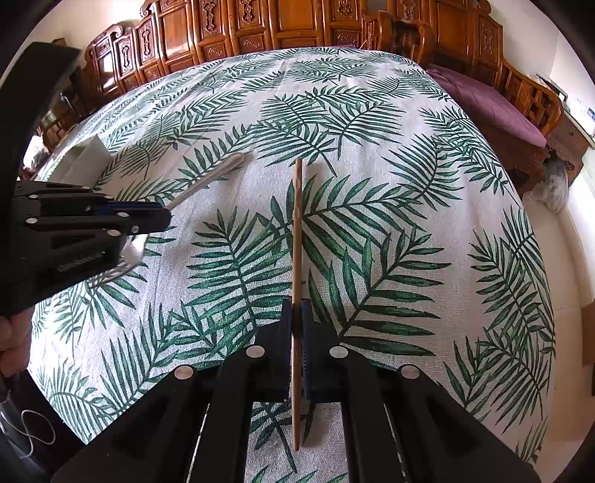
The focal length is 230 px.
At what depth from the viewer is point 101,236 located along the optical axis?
80 mm

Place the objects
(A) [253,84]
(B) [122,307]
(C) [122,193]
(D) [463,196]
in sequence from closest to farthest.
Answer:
(B) [122,307] → (D) [463,196] → (C) [122,193] → (A) [253,84]

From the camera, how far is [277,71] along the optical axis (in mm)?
327

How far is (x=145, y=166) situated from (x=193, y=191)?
11.1 centimetres

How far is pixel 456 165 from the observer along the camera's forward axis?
18.1 centimetres

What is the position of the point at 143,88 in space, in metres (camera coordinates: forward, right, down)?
(0.469, -0.487, -0.518)

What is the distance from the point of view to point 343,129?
0.698 feet

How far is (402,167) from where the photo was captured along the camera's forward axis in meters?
0.180

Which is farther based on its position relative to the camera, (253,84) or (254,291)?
(253,84)

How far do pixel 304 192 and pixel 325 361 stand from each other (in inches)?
5.10

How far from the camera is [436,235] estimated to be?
145 millimetres

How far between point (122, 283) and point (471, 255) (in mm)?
277

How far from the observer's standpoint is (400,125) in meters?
0.215

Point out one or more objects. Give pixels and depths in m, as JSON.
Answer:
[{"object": "chopstick", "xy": [296, 230], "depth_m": 0.153}]

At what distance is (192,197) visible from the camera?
0.183 meters

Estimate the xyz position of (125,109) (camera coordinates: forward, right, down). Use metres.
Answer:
(0.393, -0.453, -0.377)

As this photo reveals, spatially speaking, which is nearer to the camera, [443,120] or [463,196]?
[463,196]

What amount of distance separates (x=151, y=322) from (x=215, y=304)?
0.176ft
